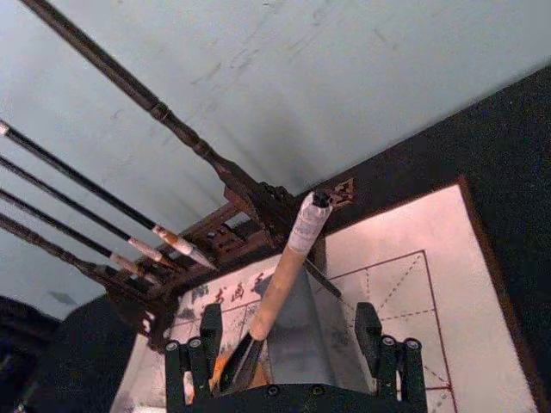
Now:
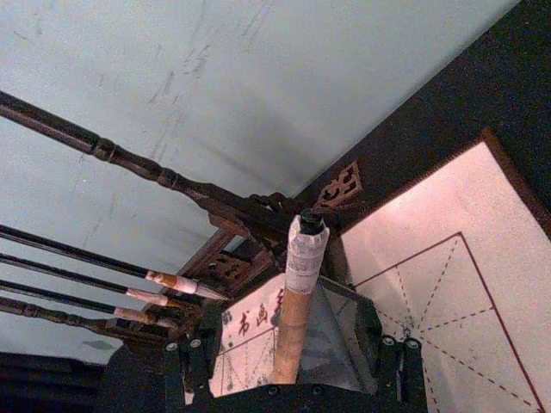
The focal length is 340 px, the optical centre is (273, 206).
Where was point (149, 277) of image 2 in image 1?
[155, 230]
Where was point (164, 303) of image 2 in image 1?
[158, 259]
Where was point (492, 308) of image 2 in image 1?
[433, 309]
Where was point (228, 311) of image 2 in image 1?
[206, 285]
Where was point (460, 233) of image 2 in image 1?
[423, 251]
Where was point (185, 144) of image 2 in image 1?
[210, 127]
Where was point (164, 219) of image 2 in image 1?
[169, 190]
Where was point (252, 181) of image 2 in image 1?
[258, 173]
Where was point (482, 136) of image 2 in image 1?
[458, 180]
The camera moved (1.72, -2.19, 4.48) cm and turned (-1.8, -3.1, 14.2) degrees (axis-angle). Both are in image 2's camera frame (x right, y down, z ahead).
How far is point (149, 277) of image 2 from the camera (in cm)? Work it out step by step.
In image 1: (155, 230)
Lens distortion: small
Corrected for the turn = (155, 230) rotated by (1.8, 3.1, -14.2) degrees = (183, 244)
Shift in x = 183 - 149 = 34 px
Pixels from centre = 183 - 273 = -90 px
Depth = (focal length * move right - pixels from centre * move ahead) / shift = (340 * 1.72 - (-90) * 4.48) / 34 = (584.8 - (-403.2)) / 34 = 988 / 34 = 29.1 cm
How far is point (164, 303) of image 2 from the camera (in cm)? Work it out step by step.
In image 1: (158, 259)
Lens distortion: small
Corrected for the turn = (158, 259) rotated by (1.8, 3.1, -14.2) degrees = (193, 271)
Shift in y = 271 - 303 = -32 px
Pixels from centre = 271 - 206 = 65 px
Depth = (focal length * move down - pixels from centre * move ahead) / shift = (340 * (-2.19) - 65 * 4.48) / (-32) = (-744.6 - 291.2) / (-32) = -1035.8 / (-32) = 32.4 cm
